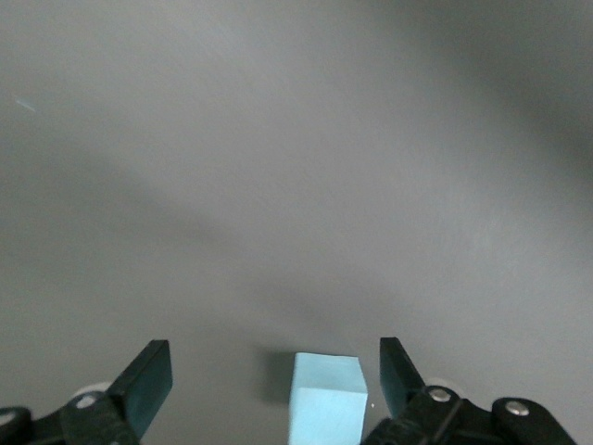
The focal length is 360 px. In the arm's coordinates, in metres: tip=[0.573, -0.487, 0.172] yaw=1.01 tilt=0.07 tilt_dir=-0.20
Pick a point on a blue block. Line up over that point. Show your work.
Blue block: at (323, 400)
Where the gripper would land: (283, 265)
Gap right in the image ≈ 0.031 m
Gap up in the image ≈ -0.096 m
Image right, in the arm's axes = (cos(yaw), sin(yaw)) = (cos(1.01), sin(1.01)) = (0.532, 0.847)
Image up, in the arm's axes = (-sin(yaw), cos(yaw)) = (-0.847, 0.532)
Move = gap right · image right + gap up · image up = 0.031 · (0.532, 0.847) + (-0.096) · (-0.847, 0.532) = (0.098, -0.025) m
New position = tip + move = (0.573, -0.487) + (0.098, -0.025) = (0.671, -0.512) m
Length of the move = √(0.098² + (-0.025)²) = 0.101 m
Lined up before moving (within 0.02 m)? 0.101 ≥ 0.02, so no
